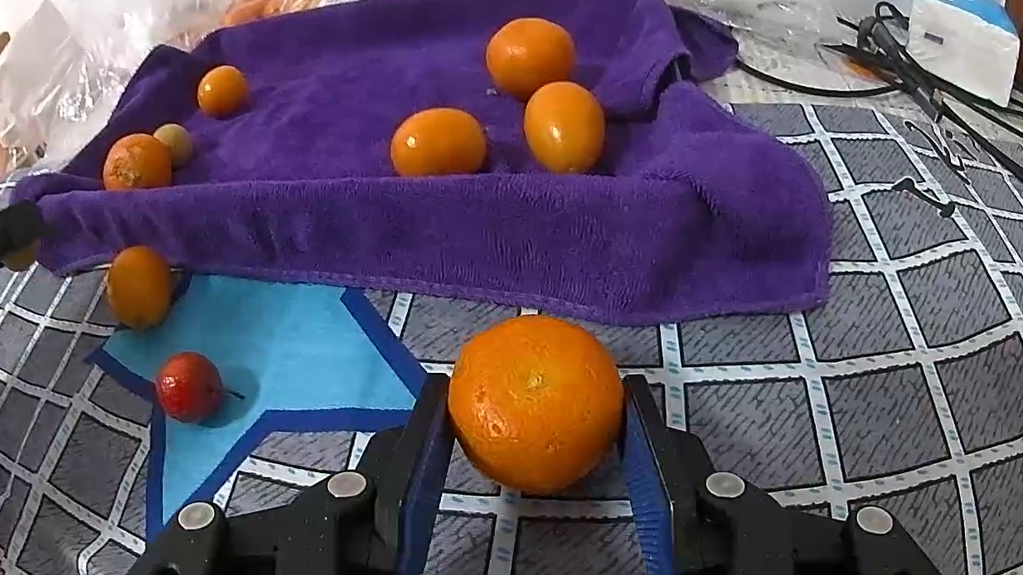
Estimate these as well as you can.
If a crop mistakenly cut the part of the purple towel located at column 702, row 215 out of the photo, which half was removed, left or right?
right
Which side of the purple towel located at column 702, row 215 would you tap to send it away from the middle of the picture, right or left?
left
